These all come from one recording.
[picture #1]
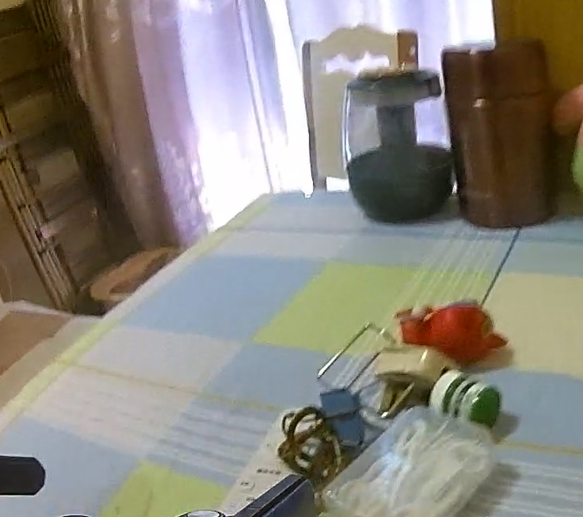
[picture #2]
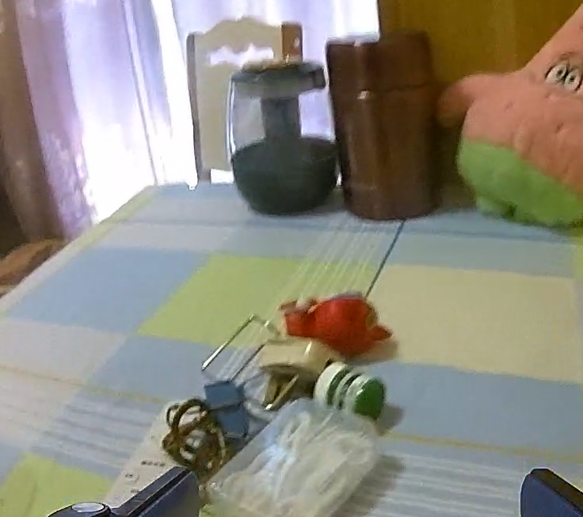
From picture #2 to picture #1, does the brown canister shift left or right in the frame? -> right
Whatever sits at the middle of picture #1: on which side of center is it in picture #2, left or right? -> left
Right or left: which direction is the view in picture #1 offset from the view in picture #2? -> left
